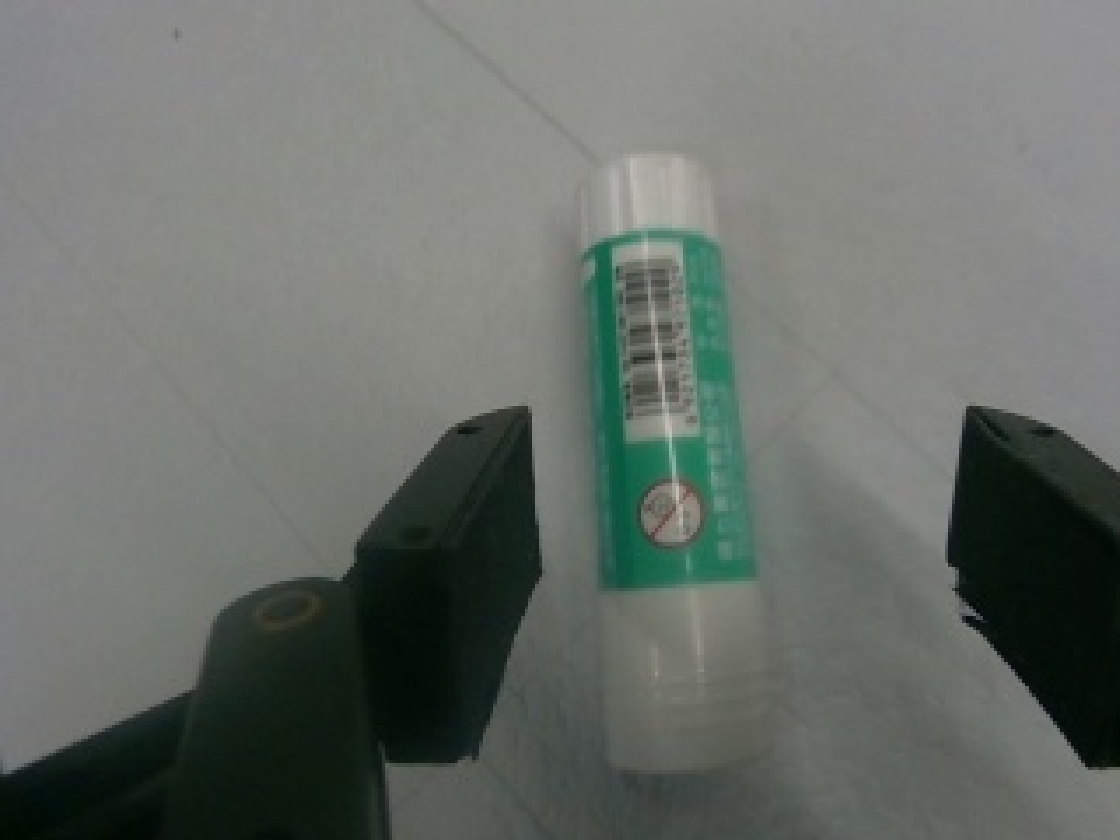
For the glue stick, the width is 2.2cm.
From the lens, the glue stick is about 10.6cm away.
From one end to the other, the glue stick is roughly 9.3cm.
